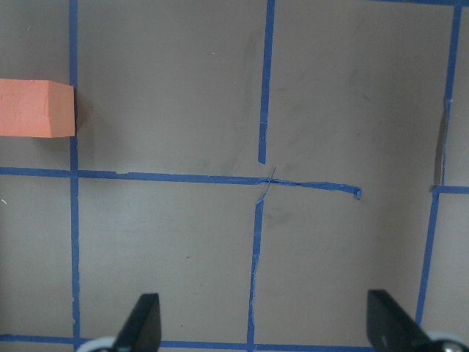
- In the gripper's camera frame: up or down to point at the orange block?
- up
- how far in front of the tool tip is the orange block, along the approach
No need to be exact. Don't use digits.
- twenty-two centimetres
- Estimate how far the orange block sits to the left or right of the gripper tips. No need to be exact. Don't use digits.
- twenty-three centimetres left
